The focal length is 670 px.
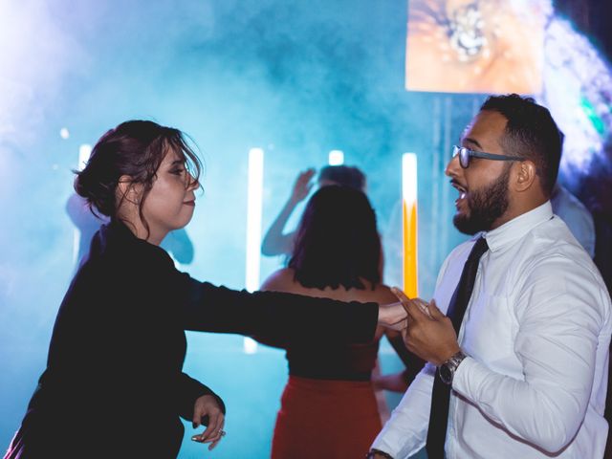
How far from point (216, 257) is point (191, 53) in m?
1.49

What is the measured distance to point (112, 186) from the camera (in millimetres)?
1700

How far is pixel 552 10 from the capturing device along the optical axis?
4902 millimetres

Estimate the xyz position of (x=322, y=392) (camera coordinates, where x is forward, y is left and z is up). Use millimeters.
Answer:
(2564, -64, -625)

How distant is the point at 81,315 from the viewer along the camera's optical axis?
152cm

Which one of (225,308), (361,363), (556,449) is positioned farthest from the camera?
(361,363)

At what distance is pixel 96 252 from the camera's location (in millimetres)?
1604

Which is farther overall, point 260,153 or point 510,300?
point 260,153

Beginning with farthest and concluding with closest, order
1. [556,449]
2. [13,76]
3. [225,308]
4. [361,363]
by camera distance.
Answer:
[13,76] > [361,363] > [225,308] > [556,449]

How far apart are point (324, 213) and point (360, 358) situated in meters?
0.60

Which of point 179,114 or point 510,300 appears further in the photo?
point 179,114

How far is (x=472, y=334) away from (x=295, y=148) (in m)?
3.70

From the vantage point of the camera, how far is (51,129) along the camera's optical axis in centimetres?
447

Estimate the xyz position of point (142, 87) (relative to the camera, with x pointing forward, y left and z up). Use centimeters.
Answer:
(469, 115, 100)

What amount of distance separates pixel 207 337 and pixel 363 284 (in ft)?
7.89

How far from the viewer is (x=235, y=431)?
4.47 m

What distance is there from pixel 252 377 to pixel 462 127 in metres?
2.59

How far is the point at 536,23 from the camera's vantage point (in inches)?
195

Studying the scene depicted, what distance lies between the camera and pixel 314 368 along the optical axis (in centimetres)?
258

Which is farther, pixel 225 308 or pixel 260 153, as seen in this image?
pixel 260 153

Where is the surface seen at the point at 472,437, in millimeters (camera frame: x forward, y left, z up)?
(1544, -385, -480)

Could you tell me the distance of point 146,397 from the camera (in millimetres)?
1537

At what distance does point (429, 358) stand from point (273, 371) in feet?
11.2
